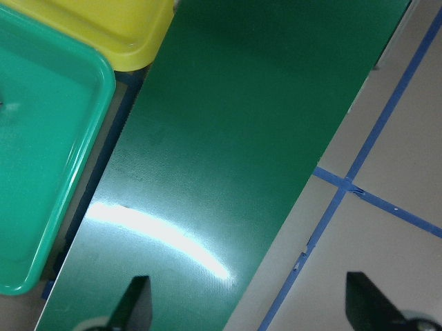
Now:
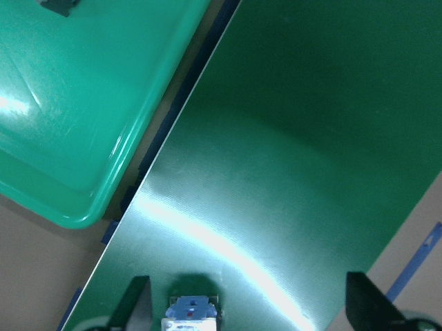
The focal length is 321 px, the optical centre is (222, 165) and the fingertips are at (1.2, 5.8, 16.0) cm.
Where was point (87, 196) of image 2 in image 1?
[25, 264]
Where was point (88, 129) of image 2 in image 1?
[16, 215]
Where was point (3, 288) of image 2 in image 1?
out of view
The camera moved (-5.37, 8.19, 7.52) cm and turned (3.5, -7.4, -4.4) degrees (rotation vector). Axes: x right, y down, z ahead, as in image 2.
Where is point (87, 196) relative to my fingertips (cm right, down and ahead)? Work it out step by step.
Match in image 1: (25, 264)
Lens distortion: small
With the camera's turn undone = (25, 264) rotated by (-3.5, 7.4, 4.4) degrees = (68, 265)
Shift in y = 265 − 196 = 69 px
Pixels from centre = 265 − 165 = 100 px
Depth = (focal length × move down − pixels from centre × move ahead) ÷ shift = (321 × 8.19 − 100 × 7.52) ÷ 69 = (2628.99 − 752) ÷ 69 = 1876.99 ÷ 69 = 27.2 cm
Right of the camera = (x − centre x) × depth ÷ focal length = (87 − 222) × 27.2 ÷ 321 = -11.4 cm
Down from the camera = (y − centre y) × depth ÷ focal length = (196 − 165) × 27.2 ÷ 321 = 2.6 cm
From the fingertips = (right, down, depth) − fingertips = (-11.4, 2.6, 27.2) − (1.2, 5.8, 16.0) = (-12.6, -3.2, 11.2) cm
Between the fingers? no
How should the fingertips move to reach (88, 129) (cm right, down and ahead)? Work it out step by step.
Match in image 1: (16, 215)
Lens distortion: small
With the camera's turn undone = (16, 215) rotated by (-3.5, 7.4, 4.4) degrees = (65, 218)
Shift in y = 218 − 129 = 89 px
Pixels from centre = 218 − 165 = 53 px
Depth = (focal length × move down − pixels from centre × move ahead) ÷ shift = (321 × 8.19 − 53 × 7.52) ÷ 89 = (2628.99 − 398.56) ÷ 89 = 2230.43 ÷ 89 = 25.1 cm
Right of the camera = (x − centre x) × depth ÷ focal length = (88 − 222) × 25.1 ÷ 321 = -10.5 cm
Down from the camera = (y − centre y) × depth ÷ focal length = (129 − 165) × 25.1 ÷ 321 = -2.8 cm
From the fingertips = (right, down, depth) − fingertips = (-10.5, -2.8, 25.1) − (1.2, 5.8, 16.0) = (-11.7, -8.6, 9.1) cm
Between the fingers? no
